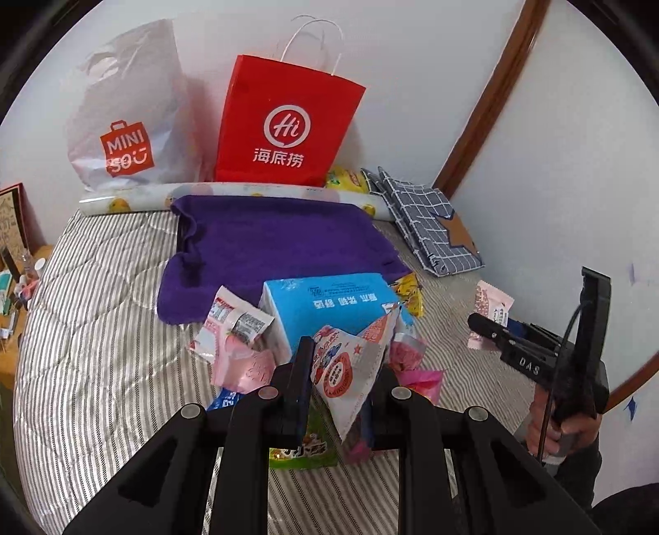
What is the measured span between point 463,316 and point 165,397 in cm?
47.5

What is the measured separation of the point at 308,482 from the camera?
0.564 feet

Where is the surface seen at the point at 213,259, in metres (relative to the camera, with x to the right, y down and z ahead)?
(-0.164, -0.028, 0.314)

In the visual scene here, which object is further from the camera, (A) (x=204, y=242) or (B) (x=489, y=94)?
(B) (x=489, y=94)

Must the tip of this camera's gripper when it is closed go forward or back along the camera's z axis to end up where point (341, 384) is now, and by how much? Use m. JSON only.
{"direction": "back", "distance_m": 0.043}

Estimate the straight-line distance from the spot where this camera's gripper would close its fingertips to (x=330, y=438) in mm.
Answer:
121

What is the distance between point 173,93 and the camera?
0.238 metres

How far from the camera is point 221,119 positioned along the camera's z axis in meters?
0.407

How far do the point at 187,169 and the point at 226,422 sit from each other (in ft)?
1.453

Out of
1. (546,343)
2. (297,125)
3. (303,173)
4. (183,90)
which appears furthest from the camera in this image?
(303,173)

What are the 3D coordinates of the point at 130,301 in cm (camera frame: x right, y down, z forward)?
(-24.1, 2.4, 22.6)

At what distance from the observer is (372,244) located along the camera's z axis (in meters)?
0.449

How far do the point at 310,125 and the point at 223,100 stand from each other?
19.7cm

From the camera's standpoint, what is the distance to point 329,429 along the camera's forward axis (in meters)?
0.212

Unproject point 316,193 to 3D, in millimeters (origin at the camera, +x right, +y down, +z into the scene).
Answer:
(-36, -168, 466)

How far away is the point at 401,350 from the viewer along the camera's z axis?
22.6 cm

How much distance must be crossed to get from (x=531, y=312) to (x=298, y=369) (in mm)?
734

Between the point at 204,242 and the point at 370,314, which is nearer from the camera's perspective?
the point at 370,314

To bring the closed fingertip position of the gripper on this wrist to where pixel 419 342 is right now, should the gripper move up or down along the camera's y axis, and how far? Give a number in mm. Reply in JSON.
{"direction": "down", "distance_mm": 26}

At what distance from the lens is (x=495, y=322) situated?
223 millimetres

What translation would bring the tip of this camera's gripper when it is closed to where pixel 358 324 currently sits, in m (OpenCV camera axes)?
(0.025, 0.009, 0.120)

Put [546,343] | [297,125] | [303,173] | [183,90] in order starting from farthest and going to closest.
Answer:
[303,173] → [297,125] → [183,90] → [546,343]

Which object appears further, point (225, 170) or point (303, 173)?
point (303, 173)

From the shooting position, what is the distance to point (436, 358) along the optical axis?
33.3cm

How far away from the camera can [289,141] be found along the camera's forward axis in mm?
411

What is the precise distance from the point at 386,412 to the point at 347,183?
0.567m

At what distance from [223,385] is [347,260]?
290 millimetres
